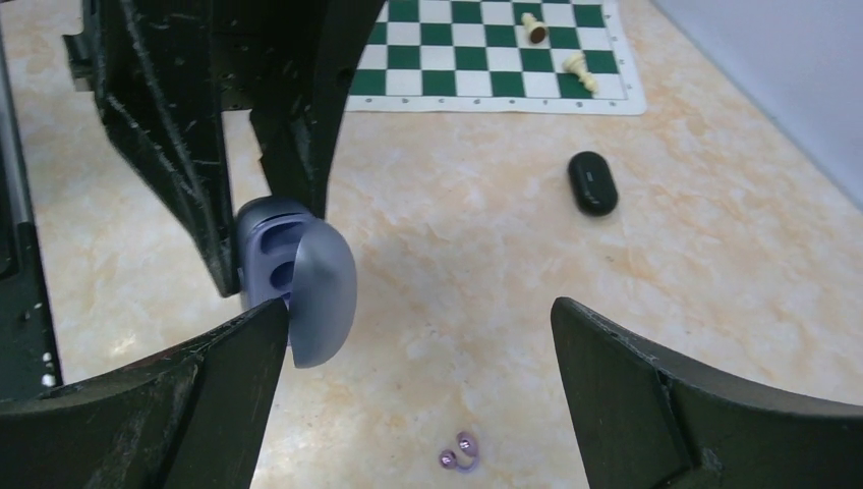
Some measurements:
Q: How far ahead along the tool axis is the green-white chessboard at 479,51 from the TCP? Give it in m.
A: 0.404 meters
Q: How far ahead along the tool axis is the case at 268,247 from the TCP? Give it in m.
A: 0.016 meters
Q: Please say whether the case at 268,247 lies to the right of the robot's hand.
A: No
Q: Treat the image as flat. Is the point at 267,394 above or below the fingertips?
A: Below
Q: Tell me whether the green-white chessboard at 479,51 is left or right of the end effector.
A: Right
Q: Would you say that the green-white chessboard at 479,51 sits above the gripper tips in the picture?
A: Yes
